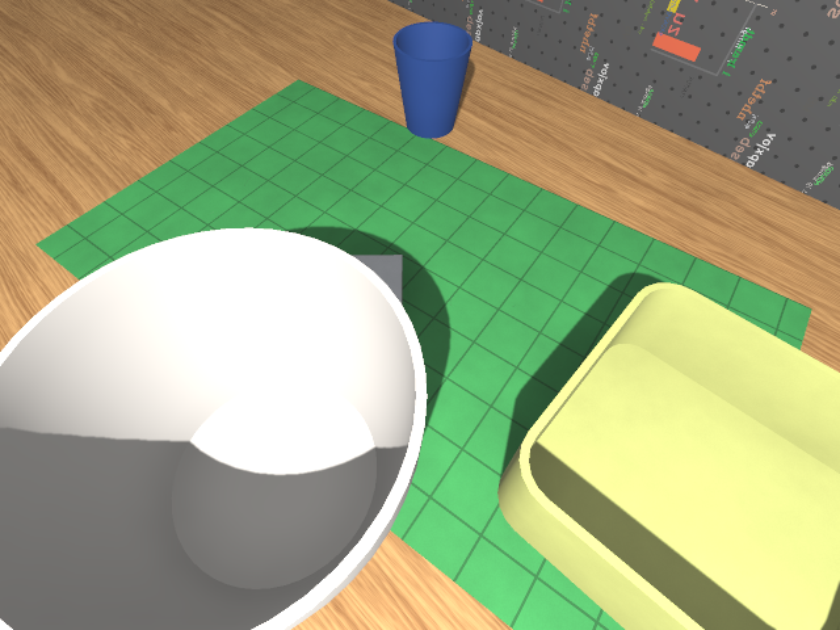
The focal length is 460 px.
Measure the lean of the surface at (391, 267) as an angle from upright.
approximately 90 degrees
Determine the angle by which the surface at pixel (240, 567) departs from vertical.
approximately 90 degrees
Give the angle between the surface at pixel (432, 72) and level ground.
approximately 82 degrees
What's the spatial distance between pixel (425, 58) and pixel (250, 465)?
approximately 41.5 centimetres
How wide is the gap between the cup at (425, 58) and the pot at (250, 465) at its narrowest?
approximately 25.8 centimetres
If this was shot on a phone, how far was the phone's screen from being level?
approximately 34 degrees
